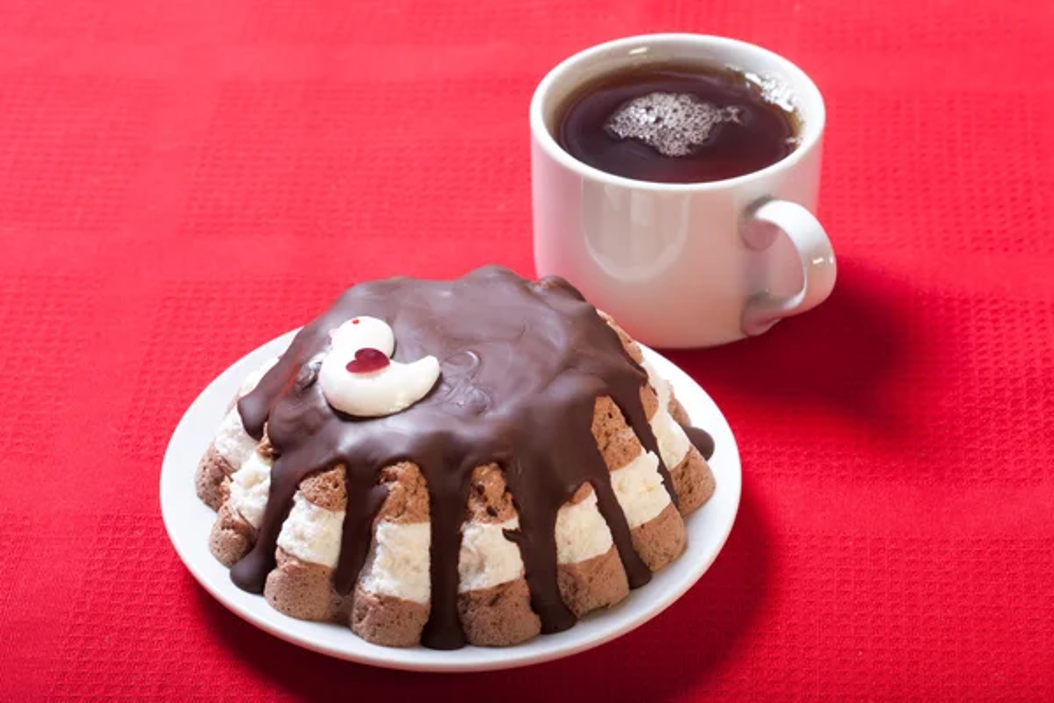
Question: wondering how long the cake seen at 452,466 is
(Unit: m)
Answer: 0.127 metres

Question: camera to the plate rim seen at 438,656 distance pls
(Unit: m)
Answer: 0.548 metres

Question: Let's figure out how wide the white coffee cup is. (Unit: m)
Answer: 0.090 metres

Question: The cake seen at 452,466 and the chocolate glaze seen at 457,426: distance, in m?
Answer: 0.010 metres

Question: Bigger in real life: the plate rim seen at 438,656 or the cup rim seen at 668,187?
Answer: The plate rim

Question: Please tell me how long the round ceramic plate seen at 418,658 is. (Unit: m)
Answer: 0.141 metres

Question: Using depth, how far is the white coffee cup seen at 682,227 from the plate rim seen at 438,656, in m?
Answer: 0.158 metres

